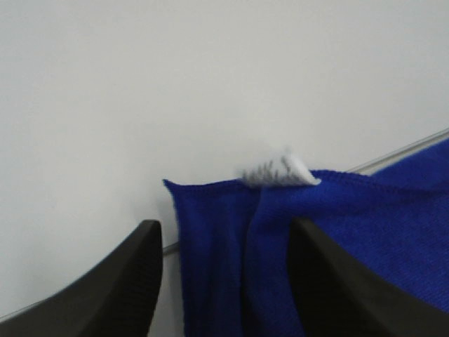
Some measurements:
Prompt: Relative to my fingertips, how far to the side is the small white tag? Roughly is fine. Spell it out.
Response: thirty-four millimetres to the right

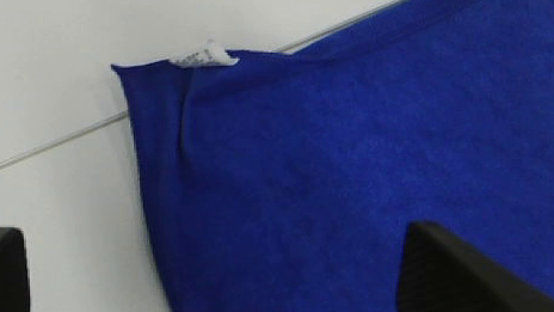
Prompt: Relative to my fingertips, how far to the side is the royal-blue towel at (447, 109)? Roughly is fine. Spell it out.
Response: one hundred forty-eight millimetres to the right

